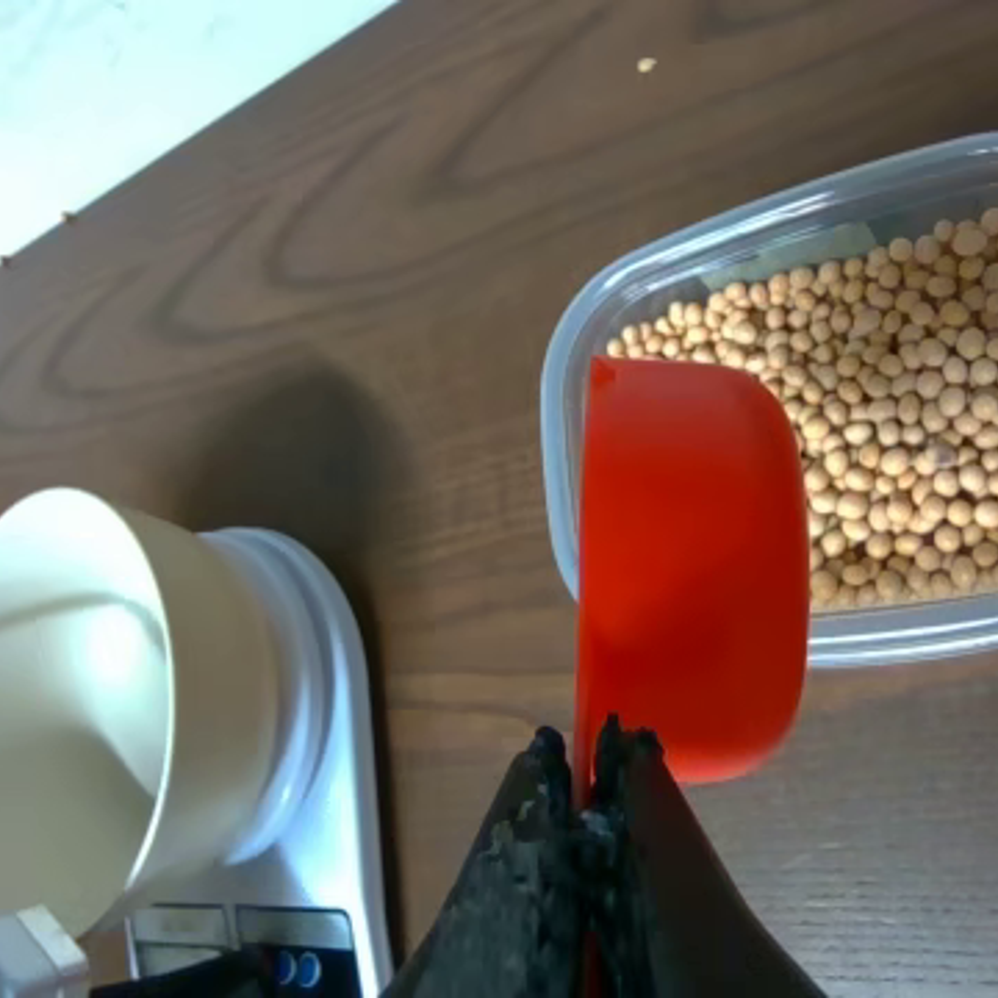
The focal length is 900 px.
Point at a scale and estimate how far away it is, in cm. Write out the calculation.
Location: (286, 899)
Opposite edges: (260, 945), (307, 554)
Span in pixels = √((307 − 260)² + (945 − 554)²) = 394 px
Actual span ≈ 16.1 cm
Depth = focal length × actual span ÷ span in pixels = 900 × 16.1 ÷ 394 = 36.8 cm
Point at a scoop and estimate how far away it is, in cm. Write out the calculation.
Location: (694, 528)
Opposite edges: (581, 577), (806, 583)
Span in pixels = √((806 − 581)² + (583 − 577)²) = 225 px
Actual span ≈ 2.6 cm
Depth = focal length × actual span ÷ span in pixels = 900 × 2.6 ÷ 225 = 10.4 cm
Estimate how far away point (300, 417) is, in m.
0.43
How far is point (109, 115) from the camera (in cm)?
48.1
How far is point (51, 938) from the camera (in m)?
0.28
